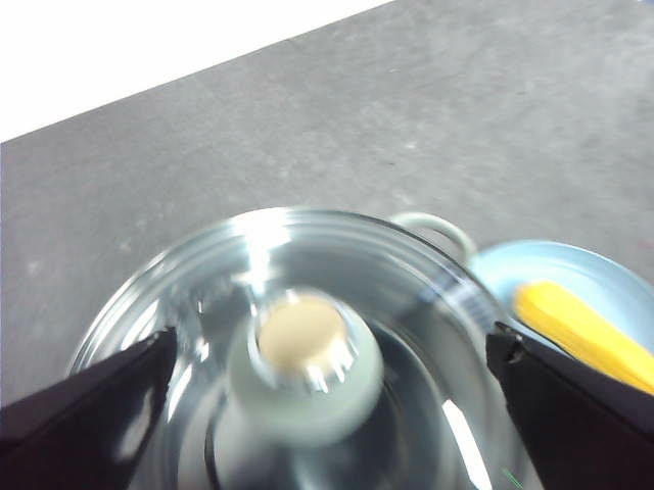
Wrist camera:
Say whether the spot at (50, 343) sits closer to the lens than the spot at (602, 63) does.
Yes.
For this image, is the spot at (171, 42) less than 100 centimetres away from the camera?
Yes.
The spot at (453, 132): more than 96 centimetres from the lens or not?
No.
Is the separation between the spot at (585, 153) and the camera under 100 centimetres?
Yes.
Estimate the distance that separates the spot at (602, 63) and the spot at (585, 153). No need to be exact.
About 20 centimetres.
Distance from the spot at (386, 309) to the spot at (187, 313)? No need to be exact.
About 13 centimetres.
